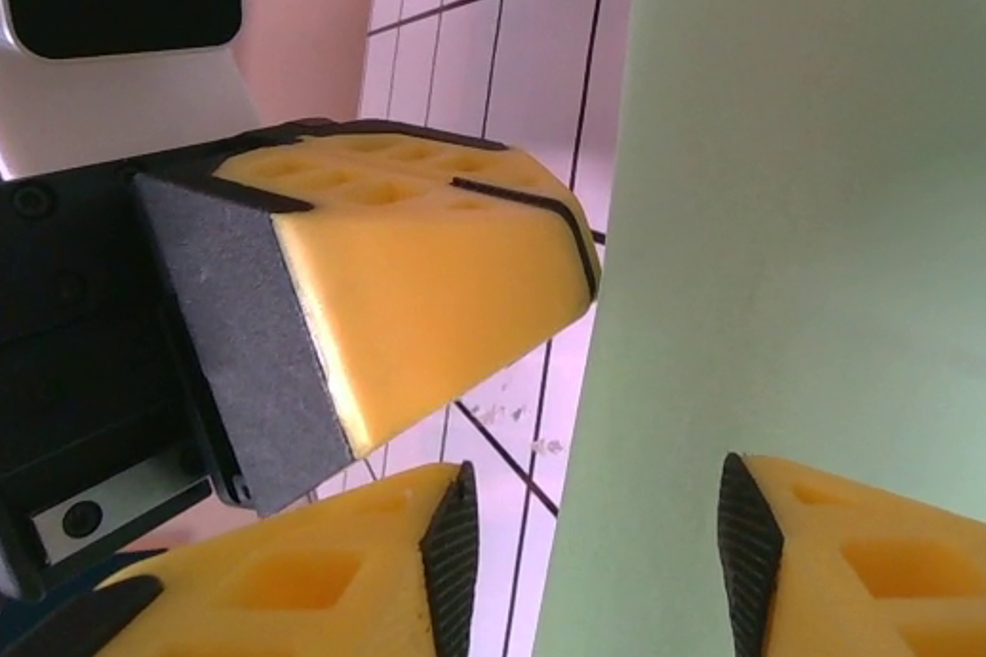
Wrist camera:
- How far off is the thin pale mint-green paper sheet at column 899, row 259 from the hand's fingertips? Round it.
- 9 cm
